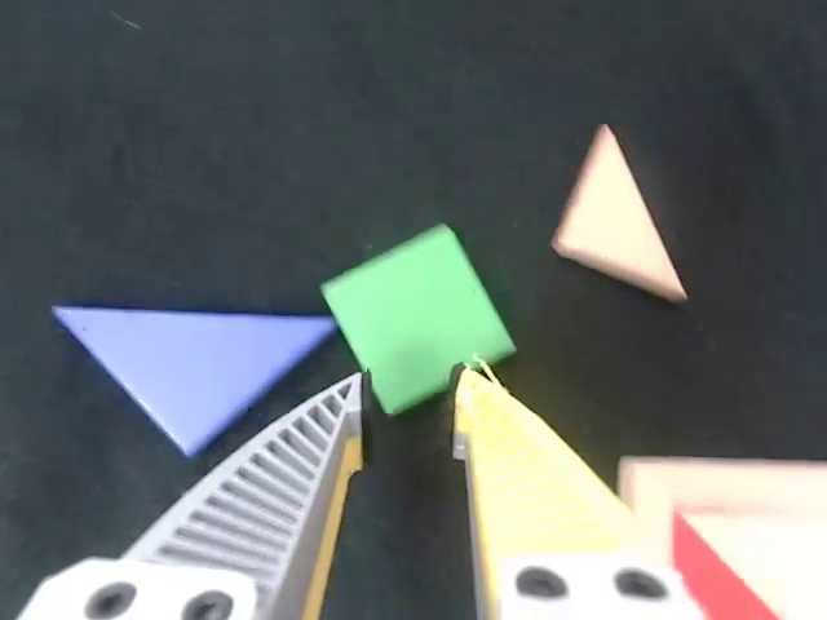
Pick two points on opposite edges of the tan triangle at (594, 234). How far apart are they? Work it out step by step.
Real span ≈ 2.5 cm
Endpoints: (557, 251), (648, 210)
Apparent span = √((648 - 557)² + (251 - 210)²) = 100 px
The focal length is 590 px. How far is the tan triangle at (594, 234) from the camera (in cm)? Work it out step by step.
Depth = focal length × real span / apparent span = 590 × 2.5 / 100 = 14.8 cm
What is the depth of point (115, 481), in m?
0.14
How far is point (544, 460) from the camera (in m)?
0.10
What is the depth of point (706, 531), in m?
0.15
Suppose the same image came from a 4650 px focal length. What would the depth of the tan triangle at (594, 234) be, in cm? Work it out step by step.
Depth = focal length × real span / apparent span = 4650 × 2.5 / 100 = 116.2 cm
